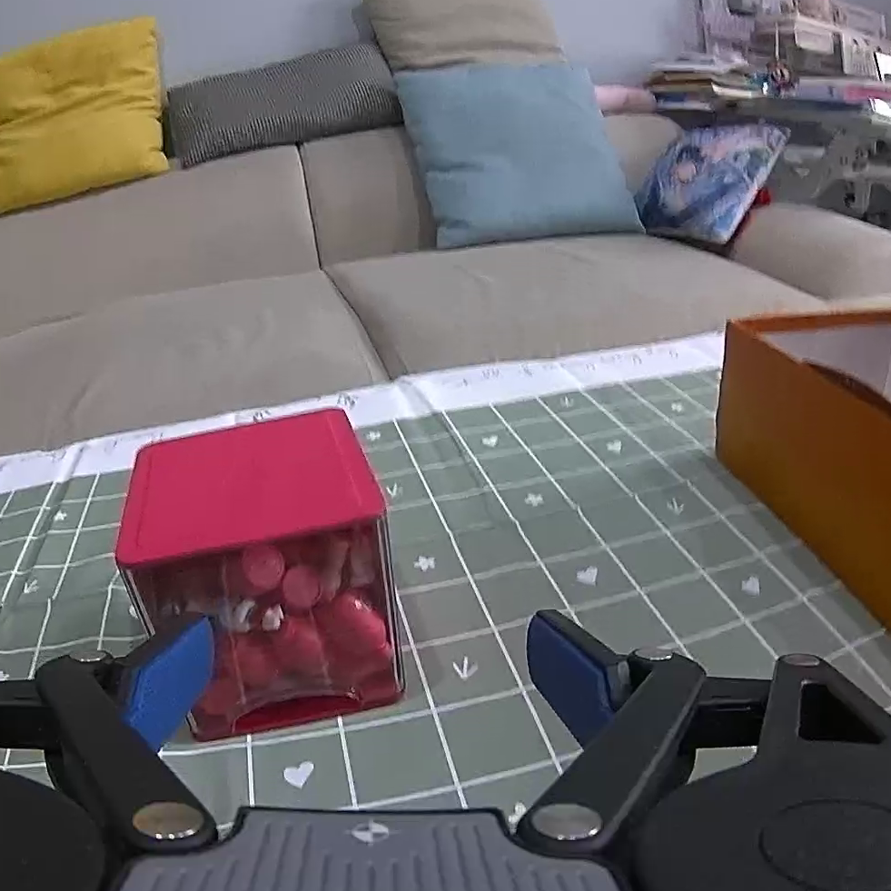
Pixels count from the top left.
<question>Does the red cube container near (257,526) have a width larger than 2 inches? (yes/no)</question>
<answer>yes</answer>
